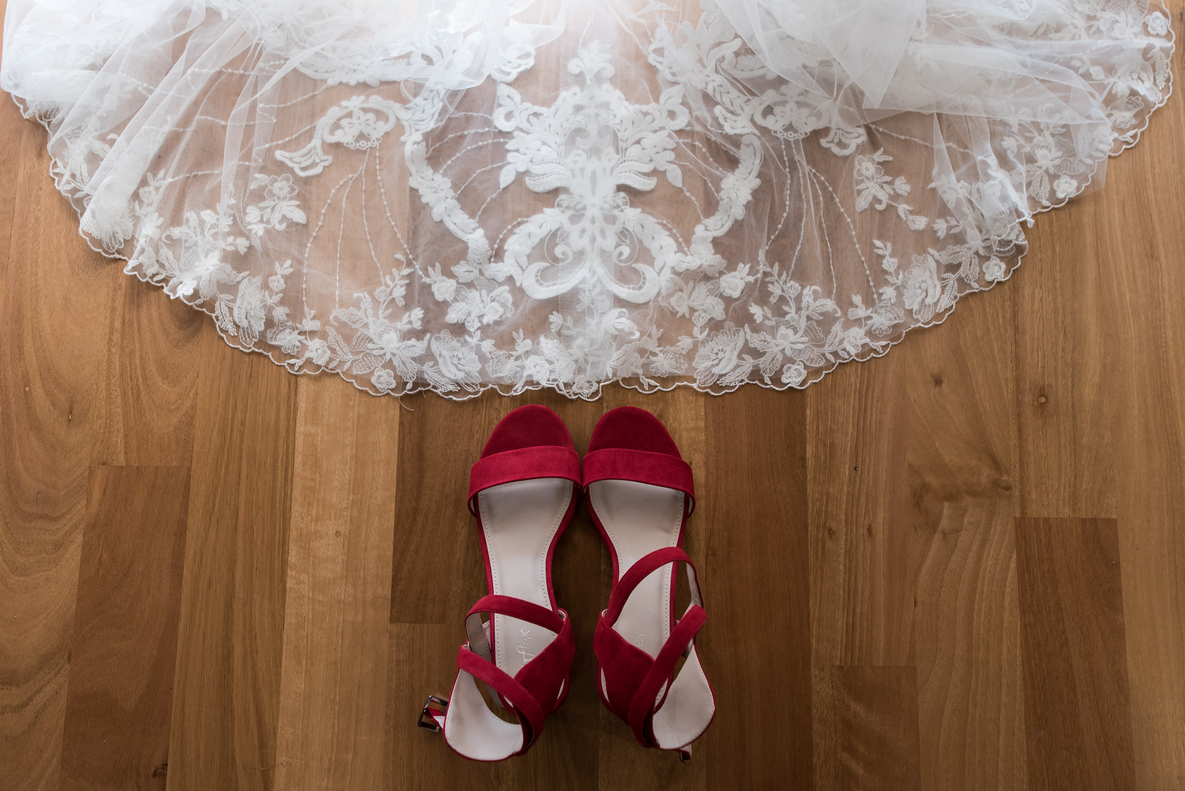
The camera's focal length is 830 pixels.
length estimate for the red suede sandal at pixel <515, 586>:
24 centimetres.
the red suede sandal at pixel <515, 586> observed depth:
56 centimetres.
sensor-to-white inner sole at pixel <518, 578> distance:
56 centimetres.
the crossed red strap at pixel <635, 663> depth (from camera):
51 centimetres.
